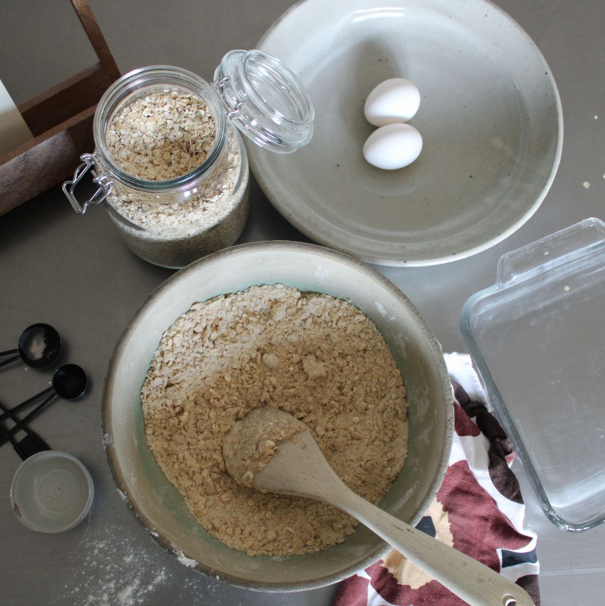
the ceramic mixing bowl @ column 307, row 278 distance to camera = 750 millimetres
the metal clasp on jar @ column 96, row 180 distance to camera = 685 millimetres
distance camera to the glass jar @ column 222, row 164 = 717 millimetres
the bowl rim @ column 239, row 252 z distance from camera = 710 millimetres
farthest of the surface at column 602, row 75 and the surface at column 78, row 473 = The surface at column 602, row 75
